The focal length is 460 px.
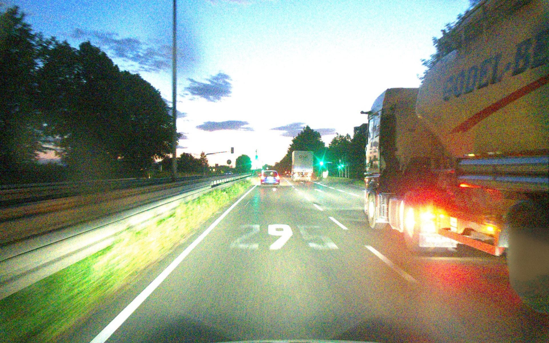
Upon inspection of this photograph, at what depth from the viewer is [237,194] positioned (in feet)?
85.6

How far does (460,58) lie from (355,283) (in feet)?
12.3

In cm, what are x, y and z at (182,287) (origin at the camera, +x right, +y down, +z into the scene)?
(-128, 150, 611)

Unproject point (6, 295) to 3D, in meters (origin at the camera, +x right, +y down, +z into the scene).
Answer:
(-2.32, 1.02, 3.92)

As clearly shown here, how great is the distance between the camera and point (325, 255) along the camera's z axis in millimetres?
8454

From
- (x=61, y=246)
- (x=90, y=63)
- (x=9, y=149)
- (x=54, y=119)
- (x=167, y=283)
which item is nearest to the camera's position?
(x=61, y=246)

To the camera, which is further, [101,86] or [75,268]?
[101,86]

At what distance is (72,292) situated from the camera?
463 centimetres

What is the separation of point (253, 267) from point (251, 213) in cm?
906

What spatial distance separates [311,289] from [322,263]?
1606 millimetres

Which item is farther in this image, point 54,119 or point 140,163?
point 140,163

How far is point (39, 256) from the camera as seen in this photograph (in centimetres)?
453

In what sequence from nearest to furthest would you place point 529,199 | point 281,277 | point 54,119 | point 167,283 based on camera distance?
point 529,199 < point 167,283 < point 281,277 < point 54,119

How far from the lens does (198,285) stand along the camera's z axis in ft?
20.8

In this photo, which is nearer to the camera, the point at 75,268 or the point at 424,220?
the point at 75,268

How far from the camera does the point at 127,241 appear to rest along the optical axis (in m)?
6.57

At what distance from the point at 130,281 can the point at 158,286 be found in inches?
18.4

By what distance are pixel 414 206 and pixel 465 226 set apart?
2.29 metres

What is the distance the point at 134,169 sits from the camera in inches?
2357

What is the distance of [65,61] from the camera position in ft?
128

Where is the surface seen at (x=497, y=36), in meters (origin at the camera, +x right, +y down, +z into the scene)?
(2.91, -1.67, 6.13)

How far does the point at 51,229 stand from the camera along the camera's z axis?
492 cm

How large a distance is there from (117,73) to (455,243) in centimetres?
4397
